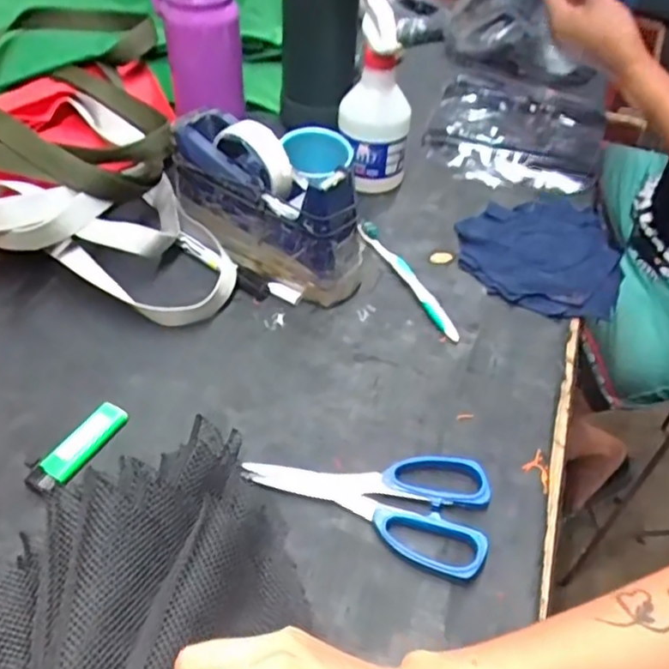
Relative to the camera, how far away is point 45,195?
0.569 metres

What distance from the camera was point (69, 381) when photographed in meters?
0.521

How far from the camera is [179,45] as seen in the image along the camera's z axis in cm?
65.4

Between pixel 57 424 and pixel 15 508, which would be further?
pixel 57 424

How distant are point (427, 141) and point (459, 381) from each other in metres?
0.382

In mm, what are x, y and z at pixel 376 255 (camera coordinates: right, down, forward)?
(43, -81, 641)

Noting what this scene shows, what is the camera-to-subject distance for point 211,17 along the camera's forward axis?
63.6 centimetres

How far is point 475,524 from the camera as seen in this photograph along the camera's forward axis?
436 millimetres

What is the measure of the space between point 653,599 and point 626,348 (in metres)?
0.540

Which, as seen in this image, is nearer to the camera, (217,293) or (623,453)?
(217,293)

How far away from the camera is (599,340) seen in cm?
81.7

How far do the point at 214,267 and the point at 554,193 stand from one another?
389 mm

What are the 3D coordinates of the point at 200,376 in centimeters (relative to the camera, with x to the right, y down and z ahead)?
(-11.2, 3.6, 53.0)

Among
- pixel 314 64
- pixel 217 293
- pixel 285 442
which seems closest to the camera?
pixel 285 442

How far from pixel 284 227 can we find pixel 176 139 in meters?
0.142

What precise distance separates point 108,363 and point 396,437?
0.249 metres

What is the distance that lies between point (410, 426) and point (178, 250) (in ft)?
0.980

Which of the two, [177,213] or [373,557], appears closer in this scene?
[373,557]

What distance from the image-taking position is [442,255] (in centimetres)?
64.1

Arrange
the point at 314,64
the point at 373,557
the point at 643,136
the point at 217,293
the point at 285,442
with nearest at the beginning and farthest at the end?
the point at 373,557 → the point at 285,442 → the point at 217,293 → the point at 314,64 → the point at 643,136

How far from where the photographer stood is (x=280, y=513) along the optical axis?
0.441 m

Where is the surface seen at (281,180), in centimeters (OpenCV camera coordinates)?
(-4.8, -14.1, 57.7)

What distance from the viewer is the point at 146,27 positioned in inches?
28.28
